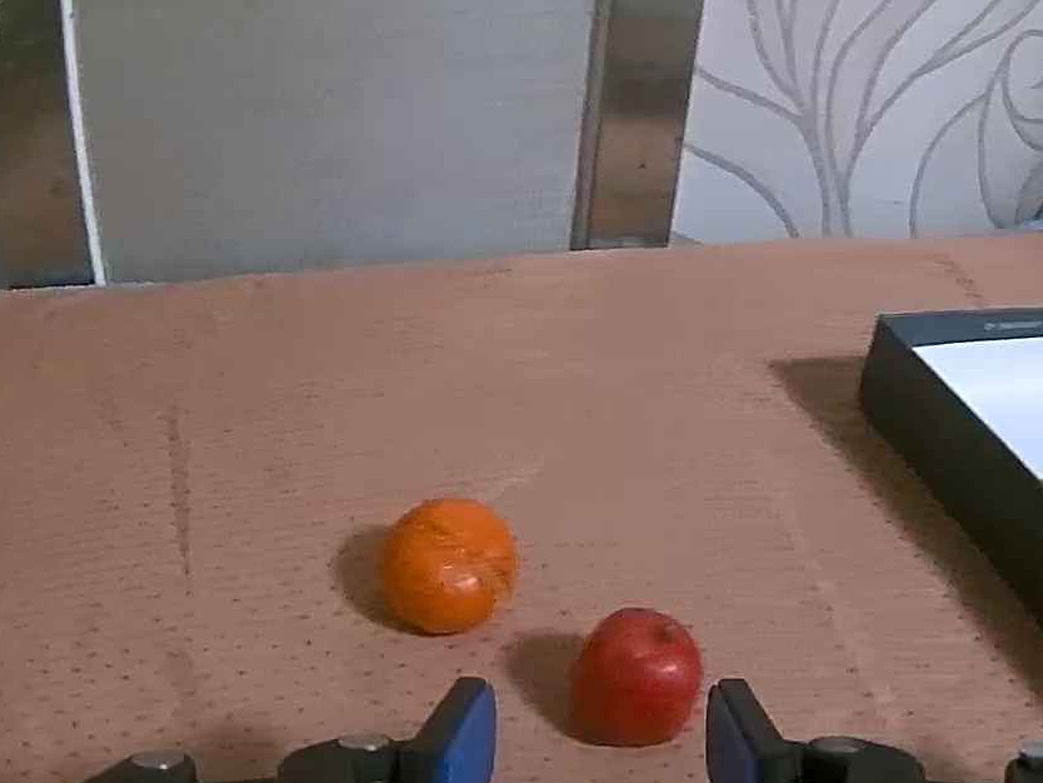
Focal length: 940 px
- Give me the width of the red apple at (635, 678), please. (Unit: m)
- Around 0.033 metres across.
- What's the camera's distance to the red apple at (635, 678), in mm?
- It's about 228 millimetres away.
